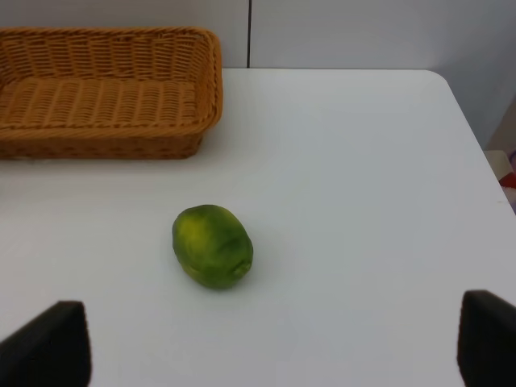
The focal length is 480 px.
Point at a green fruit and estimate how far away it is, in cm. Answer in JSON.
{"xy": [213, 246], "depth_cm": 39.2}
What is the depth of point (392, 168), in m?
0.547
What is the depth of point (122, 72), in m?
0.623
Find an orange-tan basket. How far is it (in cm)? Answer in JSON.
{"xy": [97, 101], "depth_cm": 59.3}
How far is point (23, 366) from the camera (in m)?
0.091
